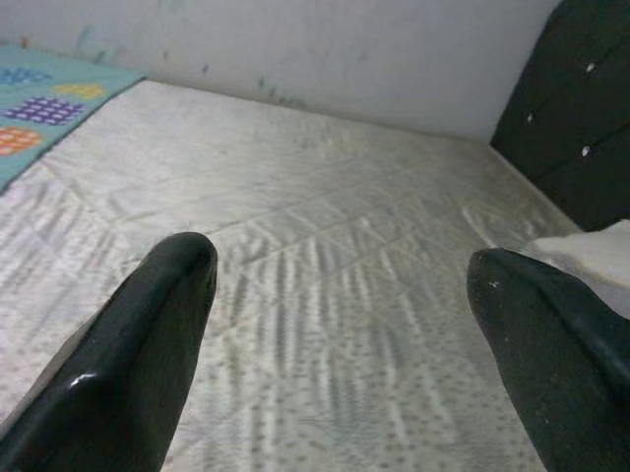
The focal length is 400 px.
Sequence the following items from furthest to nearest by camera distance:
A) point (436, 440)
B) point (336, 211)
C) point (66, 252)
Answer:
point (336, 211), point (66, 252), point (436, 440)

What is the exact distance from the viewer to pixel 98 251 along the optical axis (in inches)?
23.42

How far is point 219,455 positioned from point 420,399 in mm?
244

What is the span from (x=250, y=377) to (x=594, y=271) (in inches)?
22.30

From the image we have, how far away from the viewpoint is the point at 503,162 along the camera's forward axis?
131.3cm

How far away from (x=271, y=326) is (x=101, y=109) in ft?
2.617

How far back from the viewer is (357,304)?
0.614m

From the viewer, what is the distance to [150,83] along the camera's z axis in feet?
4.041

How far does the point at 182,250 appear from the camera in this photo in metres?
0.088

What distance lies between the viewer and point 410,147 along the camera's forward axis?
1.263 m

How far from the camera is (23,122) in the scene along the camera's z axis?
0.858 meters

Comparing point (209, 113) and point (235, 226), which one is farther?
point (209, 113)

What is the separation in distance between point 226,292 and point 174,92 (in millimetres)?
864

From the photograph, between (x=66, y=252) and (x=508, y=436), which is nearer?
(x=508, y=436)

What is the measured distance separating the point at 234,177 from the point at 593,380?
845mm

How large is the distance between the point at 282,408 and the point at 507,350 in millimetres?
406

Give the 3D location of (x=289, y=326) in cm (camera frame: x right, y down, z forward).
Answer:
(-4.0, 12.2, 54.7)

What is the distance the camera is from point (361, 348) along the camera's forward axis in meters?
0.542

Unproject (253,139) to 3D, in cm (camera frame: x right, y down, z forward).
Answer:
(-17.1, -25.4, 104.8)

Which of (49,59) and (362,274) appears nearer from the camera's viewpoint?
(362,274)

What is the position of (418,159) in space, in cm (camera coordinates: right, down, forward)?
(29.0, -22.5, 118.1)

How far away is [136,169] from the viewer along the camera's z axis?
80.8 cm

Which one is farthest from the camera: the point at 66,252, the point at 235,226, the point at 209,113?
the point at 209,113
